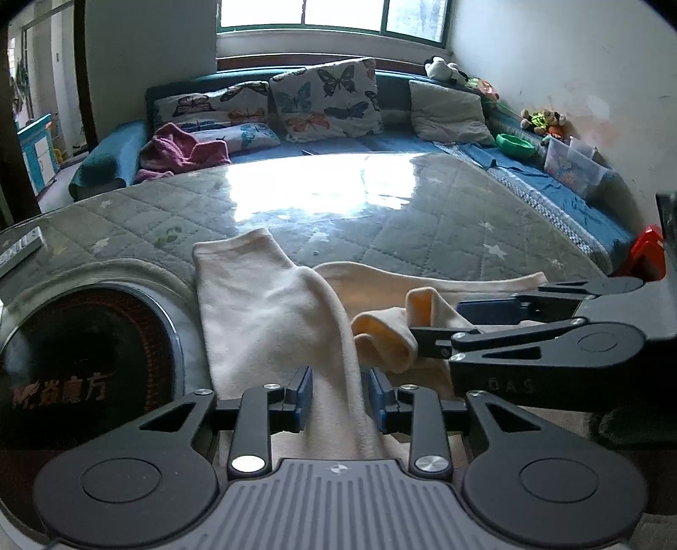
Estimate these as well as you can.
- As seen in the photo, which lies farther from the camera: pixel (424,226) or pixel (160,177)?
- Pixel (160,177)
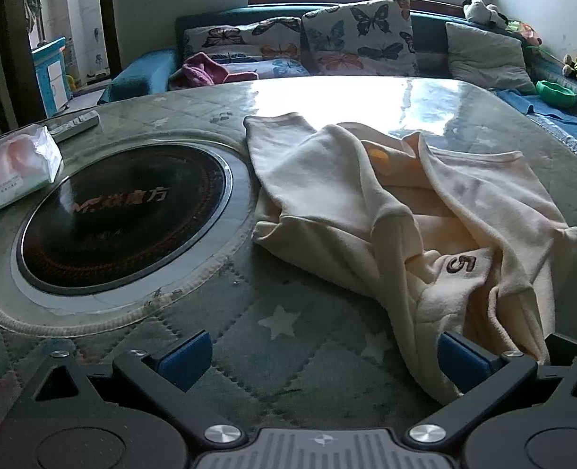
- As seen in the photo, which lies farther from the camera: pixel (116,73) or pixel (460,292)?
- Pixel (116,73)
